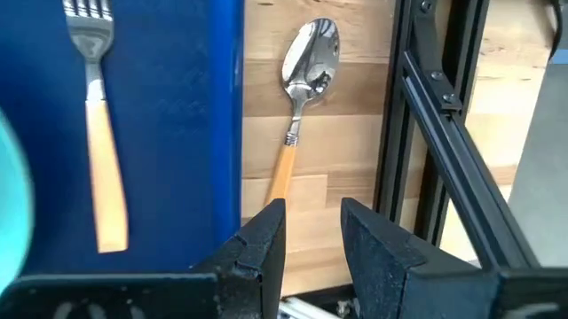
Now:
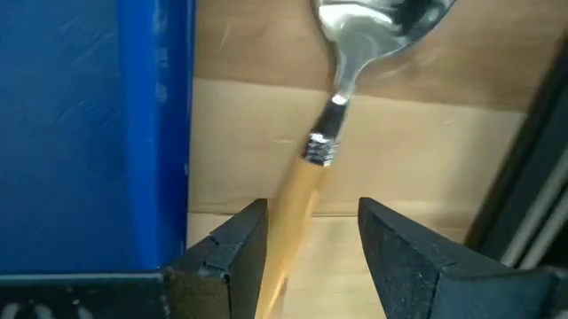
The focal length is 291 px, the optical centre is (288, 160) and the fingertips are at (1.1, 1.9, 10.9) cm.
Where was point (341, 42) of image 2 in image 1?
[294, 97]
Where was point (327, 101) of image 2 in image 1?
[291, 119]
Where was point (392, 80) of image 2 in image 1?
[317, 107]
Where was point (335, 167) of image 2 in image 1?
[299, 147]
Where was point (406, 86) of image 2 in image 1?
[323, 109]
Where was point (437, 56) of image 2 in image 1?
[334, 95]
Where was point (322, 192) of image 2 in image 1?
[295, 161]
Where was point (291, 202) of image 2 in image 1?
[281, 168]
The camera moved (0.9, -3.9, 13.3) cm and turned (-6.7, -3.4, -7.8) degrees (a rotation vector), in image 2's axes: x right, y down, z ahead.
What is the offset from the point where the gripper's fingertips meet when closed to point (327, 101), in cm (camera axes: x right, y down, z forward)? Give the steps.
In image 1: (291, 119)
Lens distortion: small, but the parallax is too slight for a reliable depth
Estimated depth ≈ 10.1 cm
Right of the camera = (x − centre x) × depth / focal length = (327 − 288) × 10.1 / 291 = 1.4 cm
Down from the camera = (y − centre y) × depth / focal length = (101 − 160) × 10.1 / 291 = -2.0 cm
Offset = (right, down, depth) − fingertips = (1.4, -2.0, 10.1) − (1.1, 1.9, 10.9) = (0.3, -3.9, -0.8) cm
If I closed now, would that point be between the fingertips? no
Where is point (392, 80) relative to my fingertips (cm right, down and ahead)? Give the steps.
In image 1: (317, 107)
Lens distortion: small
Without the rotation = (317, 107) rotated by (6.7, 3.4, 7.8) degrees = (345, 76)
Disparity in x = 345 − 392 = -47 px
Pixels from centre = 345 − 288 = 57 px
Depth = (focal length × move right − pixels from centre × move ahead) / disparity = (291 × 0.9 − 57 × 13.3) / (-47) = (261.9 − 758.1) / (-47) = -496.2 / (-47) = 10.6 cm
Right of the camera = (x − centre x) × depth / focal length = (392 − 288) × 10.6 / 291 = 3.8 cm
Down from the camera = (y − centre y) × depth / focal length = (80 − 160) × 10.6 / 291 = -2.9 cm
Offset = (right, down, depth) − fingertips = (3.8, -2.9, 10.6) − (1.1, 1.9, 10.9) = (2.7, -4.8, -0.3) cm
If I closed now, would that point be between the fingertips? no
